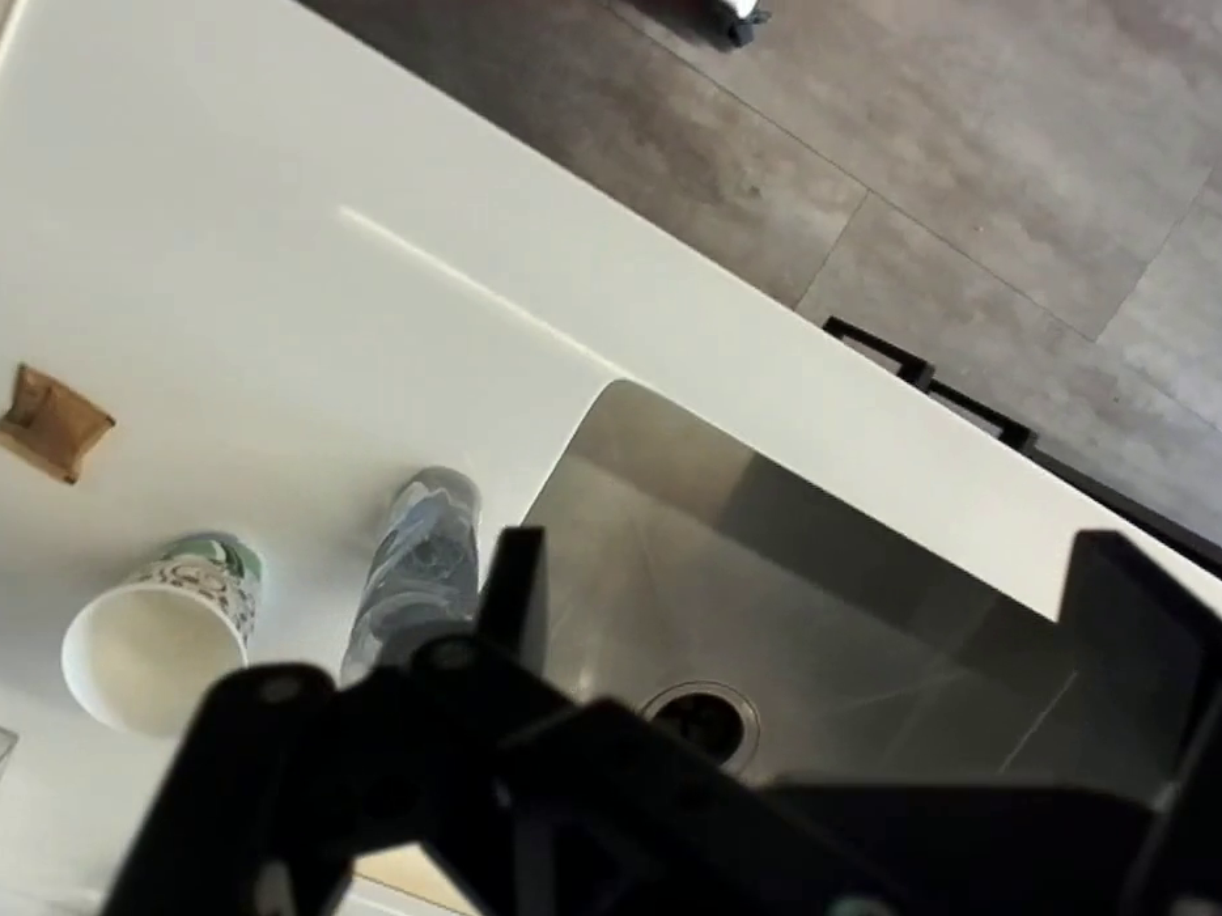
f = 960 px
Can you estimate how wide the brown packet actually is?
roughly 4.8 cm
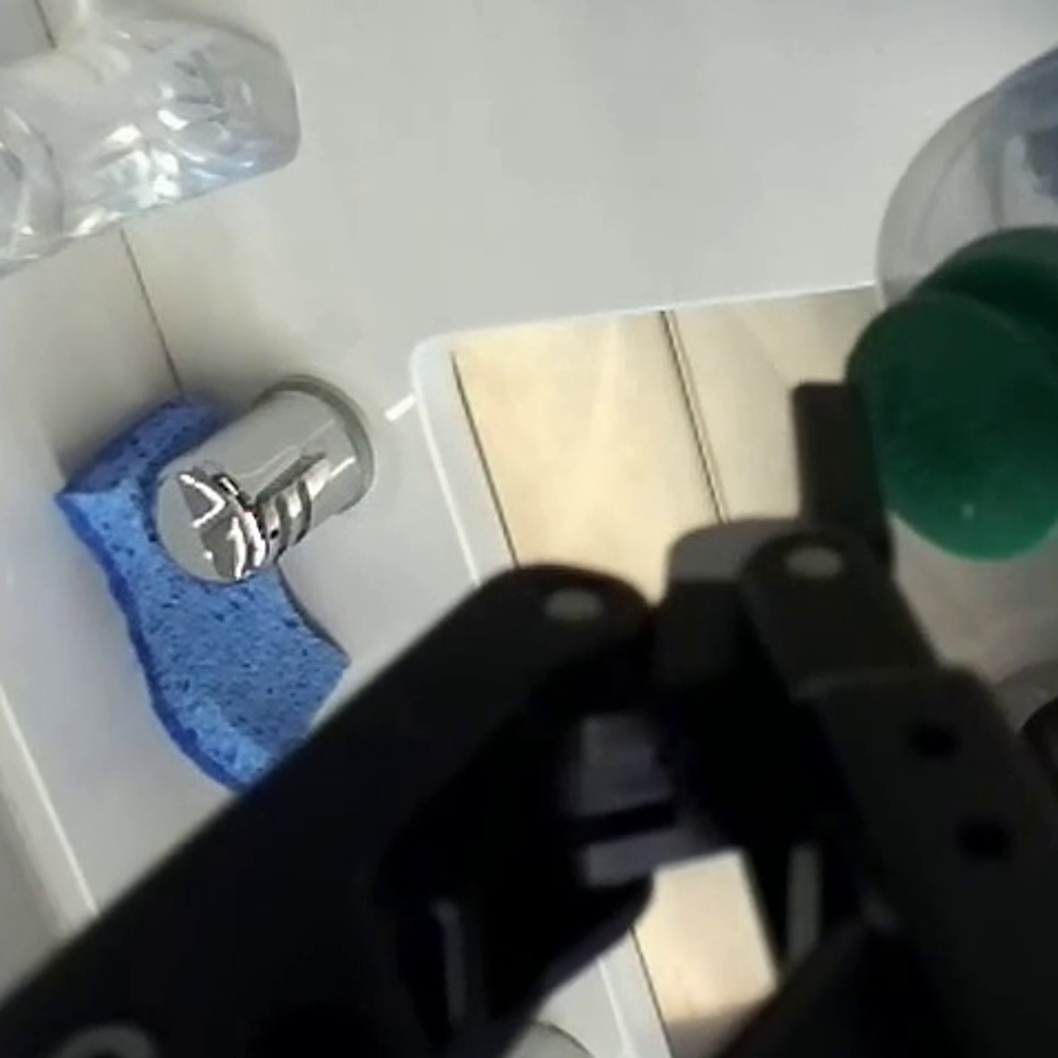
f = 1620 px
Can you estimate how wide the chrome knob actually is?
roughly 4.1 cm
